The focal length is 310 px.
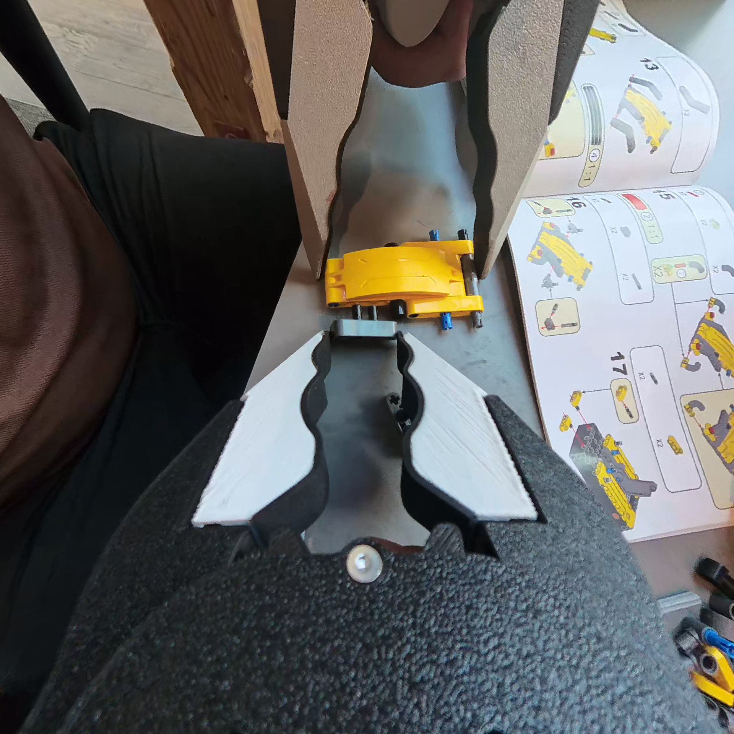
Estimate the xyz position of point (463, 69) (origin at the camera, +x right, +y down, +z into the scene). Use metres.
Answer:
(0.044, -0.136, 0.140)

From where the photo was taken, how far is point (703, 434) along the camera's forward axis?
0.152 metres

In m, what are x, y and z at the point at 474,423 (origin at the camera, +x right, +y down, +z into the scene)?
(0.030, 0.016, 0.086)

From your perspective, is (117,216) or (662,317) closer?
(662,317)

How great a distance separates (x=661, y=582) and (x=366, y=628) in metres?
0.173

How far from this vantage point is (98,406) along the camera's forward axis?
8.98 inches

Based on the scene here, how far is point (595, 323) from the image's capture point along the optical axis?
15.6 centimetres

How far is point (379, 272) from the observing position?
0.145 m

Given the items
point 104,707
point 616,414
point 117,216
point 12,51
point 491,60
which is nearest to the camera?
point 104,707

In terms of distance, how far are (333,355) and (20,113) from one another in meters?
1.538

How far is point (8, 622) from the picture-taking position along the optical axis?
0.191 m

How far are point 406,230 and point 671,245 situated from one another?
138mm

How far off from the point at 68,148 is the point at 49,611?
370 mm

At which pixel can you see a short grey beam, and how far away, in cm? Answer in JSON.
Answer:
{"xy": [363, 327], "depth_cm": 14.3}

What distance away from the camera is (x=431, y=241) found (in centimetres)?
16.6

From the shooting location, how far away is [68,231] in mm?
201

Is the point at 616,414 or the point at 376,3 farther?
the point at 616,414

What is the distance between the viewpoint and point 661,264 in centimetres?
16.0
